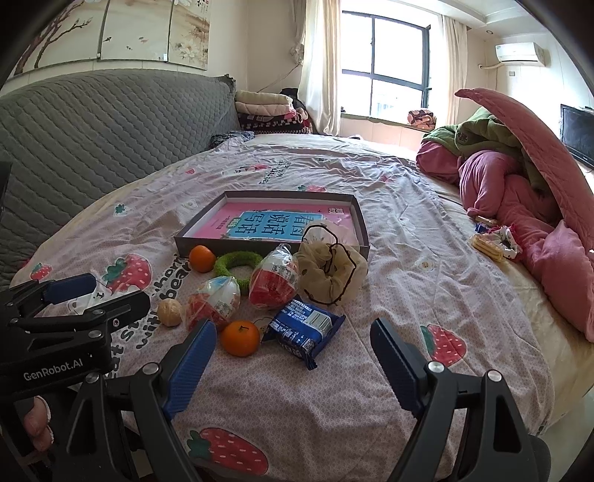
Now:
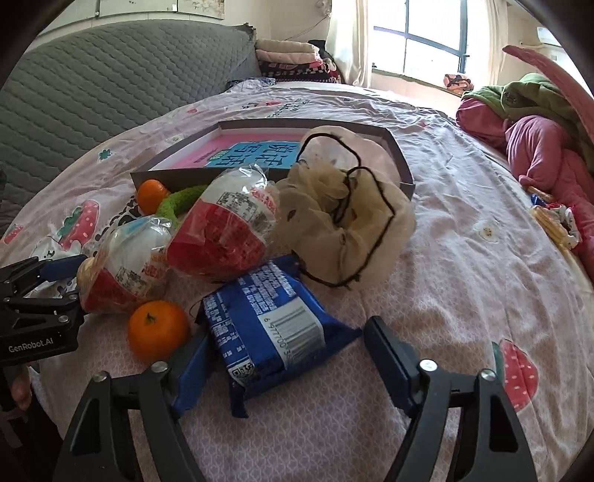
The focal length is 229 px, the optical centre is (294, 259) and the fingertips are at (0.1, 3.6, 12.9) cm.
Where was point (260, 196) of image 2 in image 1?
[291, 266]
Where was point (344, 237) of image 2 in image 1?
[331, 280]
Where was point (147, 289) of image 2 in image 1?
[231, 313]
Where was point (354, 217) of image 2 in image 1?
[335, 269]
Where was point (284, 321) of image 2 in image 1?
[314, 320]
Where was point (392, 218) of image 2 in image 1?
[355, 269]
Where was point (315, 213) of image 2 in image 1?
[316, 270]
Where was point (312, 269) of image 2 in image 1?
[317, 298]
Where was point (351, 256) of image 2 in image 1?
[335, 289]
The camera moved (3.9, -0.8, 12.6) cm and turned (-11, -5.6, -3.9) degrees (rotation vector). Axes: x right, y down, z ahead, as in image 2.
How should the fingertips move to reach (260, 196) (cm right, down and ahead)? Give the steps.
Same point in image 1: (291, 266)
Lens distortion: small
With the camera's turn undone = (291, 266) rotated by (11, 5.6, 3.9) degrees = (315, 222)
Disparity in x = 315 − 260 = 55 px
Pixels from centre = 315 − 294 = 21 px
Depth = (focal length × move right − pixels from centre × move ahead) ÷ disparity = (229 × 3.9 − 21 × 12.6) ÷ 55 = (893.1 − 264.6) ÷ 55 = 628.5 ÷ 55 = 11.4 cm
Right of the camera = (x − centre x) × depth ÷ focal length = (260 − 294) × 11.4 ÷ 229 = -1.7 cm
Down from the camera = (y − centre y) × depth ÷ focal length = (196 − 259) × 11.4 ÷ 229 = -3.1 cm
Offset = (right, down, depth) − fingertips = (-1.7, -3.1, 11.4) − (0.1, 3.6, 12.9) = (-1.8, -6.7, -1.5) cm
Is that point where the fingertips would close? no
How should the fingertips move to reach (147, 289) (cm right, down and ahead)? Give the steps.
Same point in image 1: (231, 313)
Lens distortion: too large to triangulate
Depth ≈ 11.1 cm
Right of the camera ≈ -8.5 cm
Down from the camera ≈ 1.7 cm
Offset = (right, down, depth) − fingertips = (-8.5, 1.7, 11.1) − (0.1, 3.6, 12.9) = (-8.6, -1.9, -1.8) cm
Is that point where the fingertips would close? no
